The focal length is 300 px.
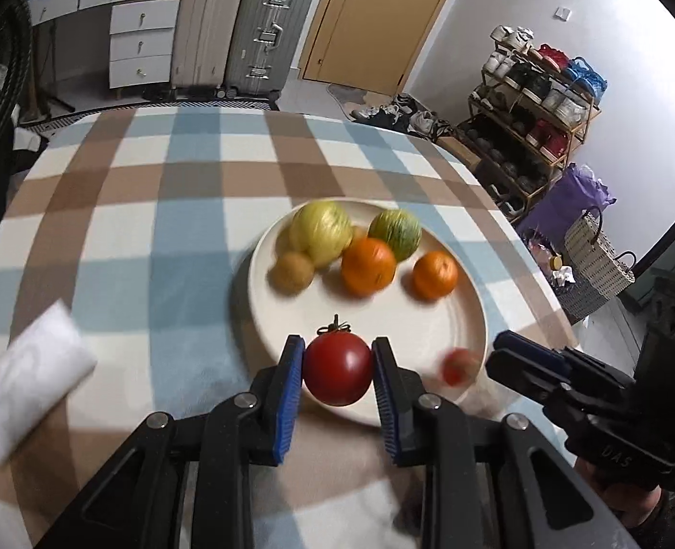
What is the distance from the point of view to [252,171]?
29.1 centimetres

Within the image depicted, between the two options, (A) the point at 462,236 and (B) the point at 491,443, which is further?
(A) the point at 462,236

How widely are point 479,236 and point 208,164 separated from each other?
349 millimetres

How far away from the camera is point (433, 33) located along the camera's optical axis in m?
1.717

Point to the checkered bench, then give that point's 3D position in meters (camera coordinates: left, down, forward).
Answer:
[154,236], at (0.151, -0.031, 0.207)

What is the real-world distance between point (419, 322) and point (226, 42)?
1578 mm

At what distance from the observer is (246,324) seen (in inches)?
7.63

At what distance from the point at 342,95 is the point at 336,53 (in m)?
0.369

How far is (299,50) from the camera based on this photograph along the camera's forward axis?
1635 mm

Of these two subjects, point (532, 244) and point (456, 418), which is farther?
point (532, 244)

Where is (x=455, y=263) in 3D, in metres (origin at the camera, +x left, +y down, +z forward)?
(-0.113, -0.010, 0.266)

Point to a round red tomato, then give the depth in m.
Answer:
(338,368), 0.106 m

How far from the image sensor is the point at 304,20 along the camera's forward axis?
107.8 cm

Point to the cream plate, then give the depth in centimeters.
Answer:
[298, 312], 20.8 centimeters

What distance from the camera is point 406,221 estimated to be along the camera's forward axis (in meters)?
0.241

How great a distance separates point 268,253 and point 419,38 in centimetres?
255.5

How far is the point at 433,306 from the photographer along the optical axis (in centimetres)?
25.3

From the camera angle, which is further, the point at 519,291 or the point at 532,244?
the point at 532,244

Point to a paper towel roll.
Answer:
[25, 389]

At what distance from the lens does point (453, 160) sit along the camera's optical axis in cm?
50.0

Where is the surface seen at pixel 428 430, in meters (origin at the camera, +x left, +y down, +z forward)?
(-0.025, 0.043, 0.070)
